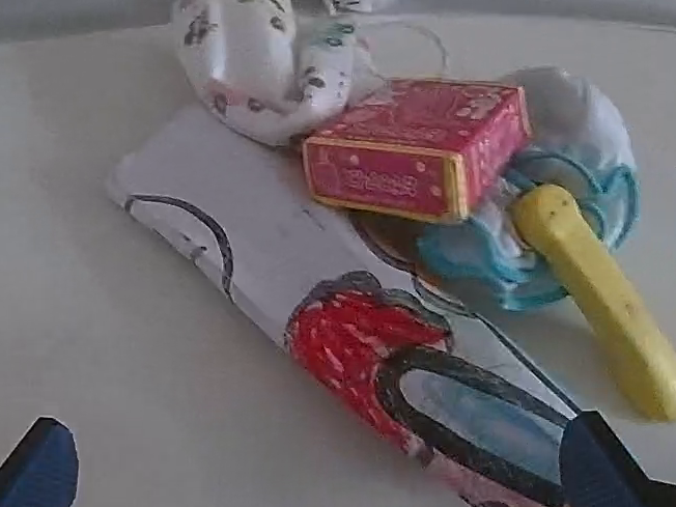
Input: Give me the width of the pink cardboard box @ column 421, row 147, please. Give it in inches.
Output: 2.1 in
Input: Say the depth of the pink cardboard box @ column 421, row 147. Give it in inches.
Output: 5.8 in
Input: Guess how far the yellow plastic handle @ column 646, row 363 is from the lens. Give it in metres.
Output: 0.151 m
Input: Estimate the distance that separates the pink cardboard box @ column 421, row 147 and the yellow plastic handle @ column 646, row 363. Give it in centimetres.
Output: 8.3 cm
